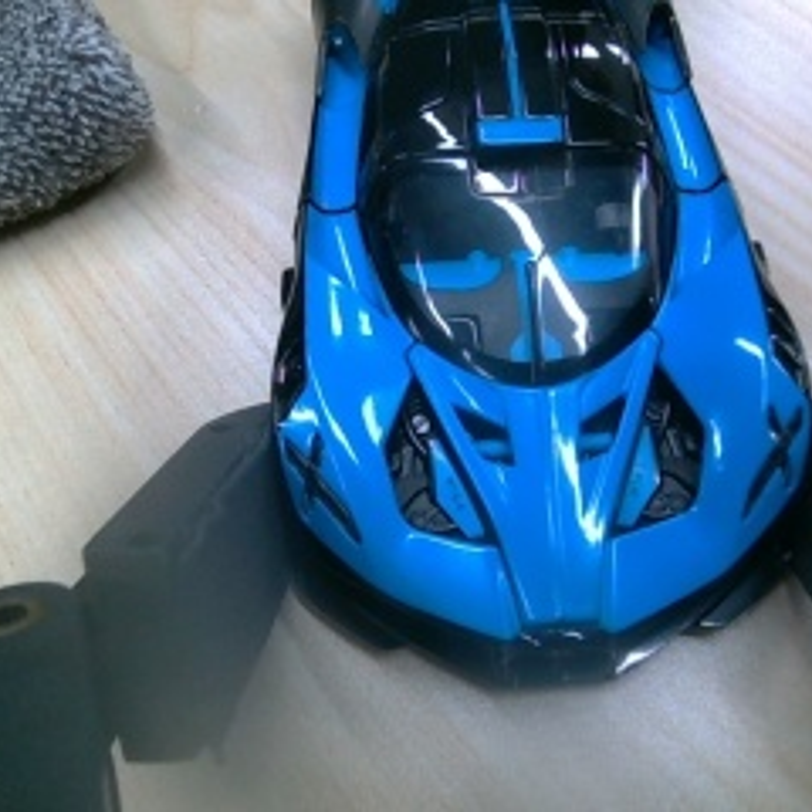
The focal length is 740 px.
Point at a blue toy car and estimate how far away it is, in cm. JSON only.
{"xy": [543, 394], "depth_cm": 9.0}
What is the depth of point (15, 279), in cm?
13.1
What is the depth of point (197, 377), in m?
0.119
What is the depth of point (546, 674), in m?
0.085
